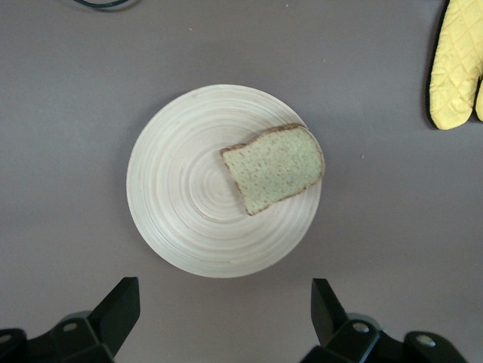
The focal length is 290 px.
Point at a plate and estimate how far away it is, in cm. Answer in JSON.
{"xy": [185, 202], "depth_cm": 46.8}
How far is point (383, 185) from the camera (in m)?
0.549
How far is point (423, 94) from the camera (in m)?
0.529
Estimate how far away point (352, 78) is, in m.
0.497
